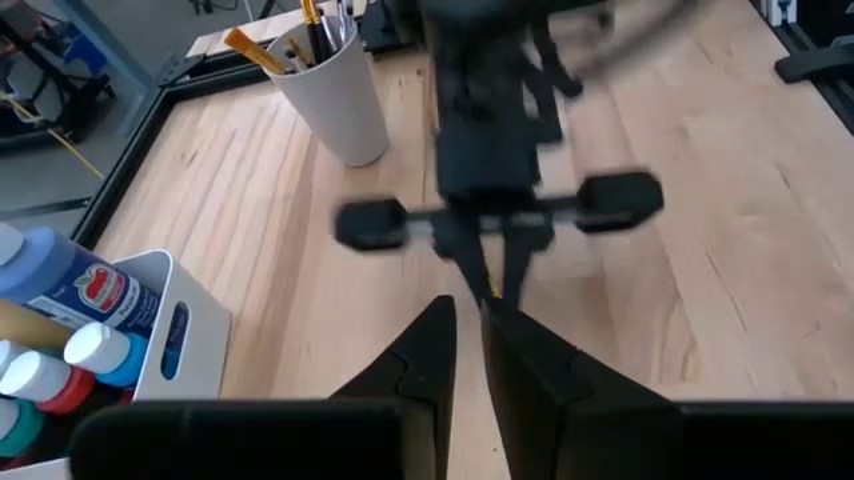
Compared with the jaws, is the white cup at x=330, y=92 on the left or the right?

left

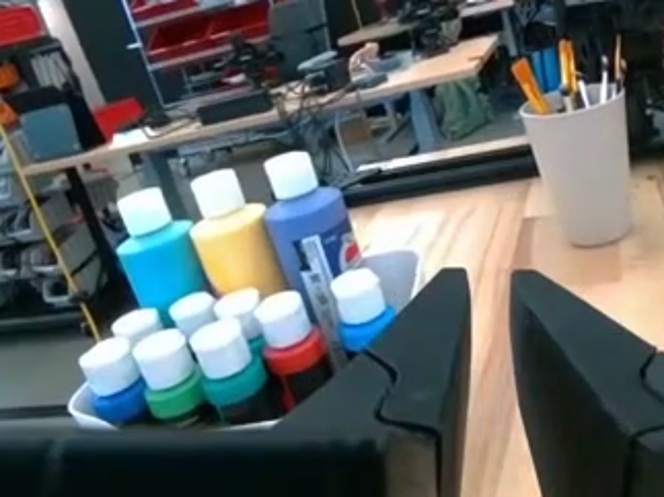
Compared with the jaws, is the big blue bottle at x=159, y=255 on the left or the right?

left

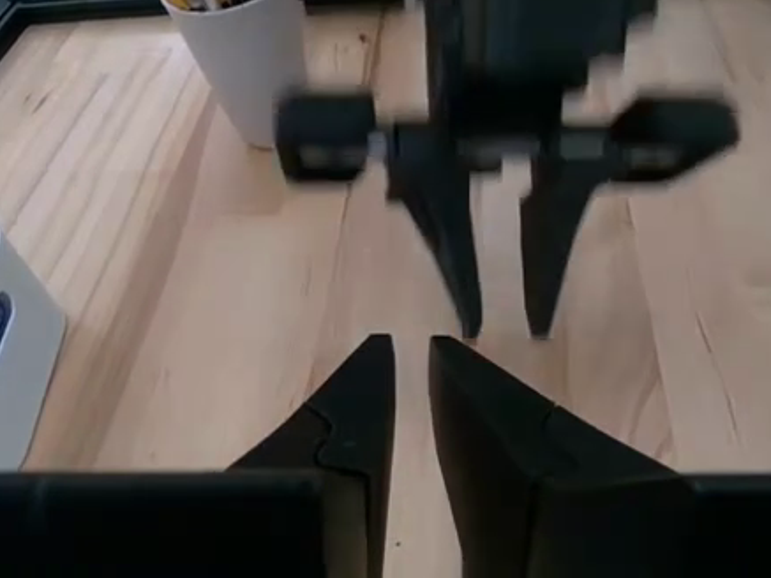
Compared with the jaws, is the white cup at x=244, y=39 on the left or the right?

left

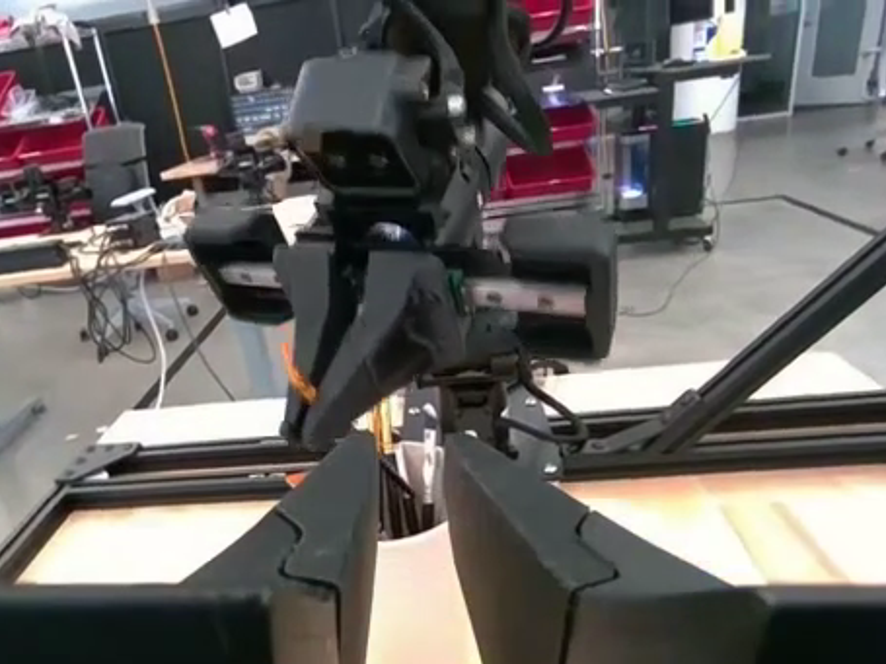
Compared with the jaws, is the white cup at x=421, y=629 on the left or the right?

right

